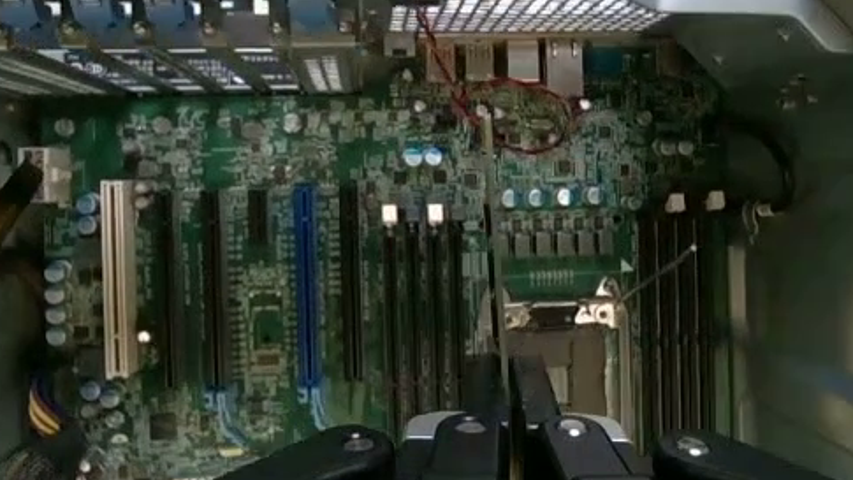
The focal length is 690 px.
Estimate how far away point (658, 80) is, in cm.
34.8
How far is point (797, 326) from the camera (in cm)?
29.9
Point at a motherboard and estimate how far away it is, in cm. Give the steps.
Location: (266, 262)
Edges: (44, 312), (648, 257)
Span in the image = sqrt((648 - 44)**2 + (312 - 257)**2) = 606 px
Physical span ~ 28.1 cm
Distance = focal length * physical span / span in the image = 690 * 28.1 / 606 = 32.0 cm
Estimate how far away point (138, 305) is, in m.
0.315
